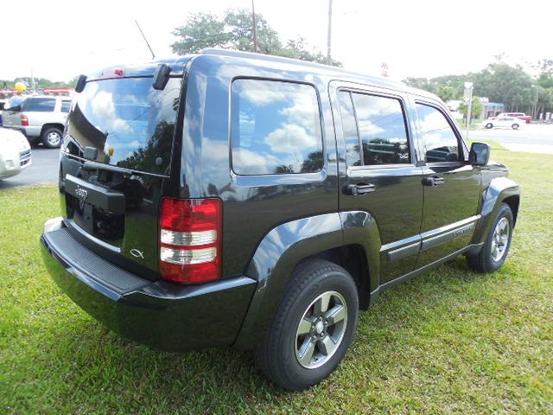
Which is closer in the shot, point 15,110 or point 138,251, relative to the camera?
point 138,251

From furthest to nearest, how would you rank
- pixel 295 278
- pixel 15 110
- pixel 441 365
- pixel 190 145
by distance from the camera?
pixel 15 110 > pixel 441 365 > pixel 295 278 > pixel 190 145

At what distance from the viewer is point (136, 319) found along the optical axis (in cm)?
190

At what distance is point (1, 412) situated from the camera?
85.4 inches

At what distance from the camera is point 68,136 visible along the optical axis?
2693mm

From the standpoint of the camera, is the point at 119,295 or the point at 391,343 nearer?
the point at 119,295

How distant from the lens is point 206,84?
187cm

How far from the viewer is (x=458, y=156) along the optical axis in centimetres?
351

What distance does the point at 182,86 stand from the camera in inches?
73.4

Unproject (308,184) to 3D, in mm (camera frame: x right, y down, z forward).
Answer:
(169, -122, 2191)

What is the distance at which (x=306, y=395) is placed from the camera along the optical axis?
2.39 m

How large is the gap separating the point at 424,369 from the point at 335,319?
696mm

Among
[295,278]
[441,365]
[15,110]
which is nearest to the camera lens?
[295,278]

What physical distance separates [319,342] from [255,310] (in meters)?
0.65

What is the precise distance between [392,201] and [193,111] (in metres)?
1.51

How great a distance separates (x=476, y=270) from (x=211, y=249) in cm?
330

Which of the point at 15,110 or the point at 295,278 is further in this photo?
the point at 15,110

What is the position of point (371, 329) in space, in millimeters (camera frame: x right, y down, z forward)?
(707, 914, 3062)

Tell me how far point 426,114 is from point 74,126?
101 inches

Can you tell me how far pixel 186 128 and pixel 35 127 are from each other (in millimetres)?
14791

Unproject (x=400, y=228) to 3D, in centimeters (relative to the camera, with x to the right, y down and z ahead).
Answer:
(87, 15, 286)

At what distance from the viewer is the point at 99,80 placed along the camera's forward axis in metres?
2.44

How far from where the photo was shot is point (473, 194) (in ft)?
11.9
